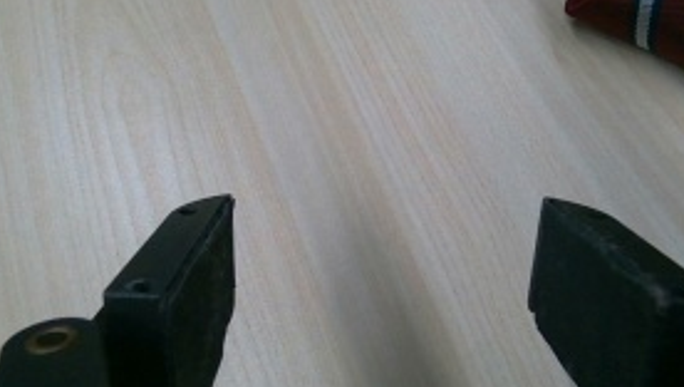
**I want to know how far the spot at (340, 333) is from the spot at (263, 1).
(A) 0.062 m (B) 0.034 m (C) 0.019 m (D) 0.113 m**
(D) 0.113 m

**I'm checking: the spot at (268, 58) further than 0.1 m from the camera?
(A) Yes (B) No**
(A) Yes

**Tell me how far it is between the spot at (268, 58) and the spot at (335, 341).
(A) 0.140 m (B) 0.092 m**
(B) 0.092 m

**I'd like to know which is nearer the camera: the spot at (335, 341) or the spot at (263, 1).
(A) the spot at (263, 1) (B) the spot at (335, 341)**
(B) the spot at (335, 341)

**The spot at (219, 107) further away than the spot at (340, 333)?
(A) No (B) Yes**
(B) Yes

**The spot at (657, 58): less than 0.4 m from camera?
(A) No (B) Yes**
(B) Yes

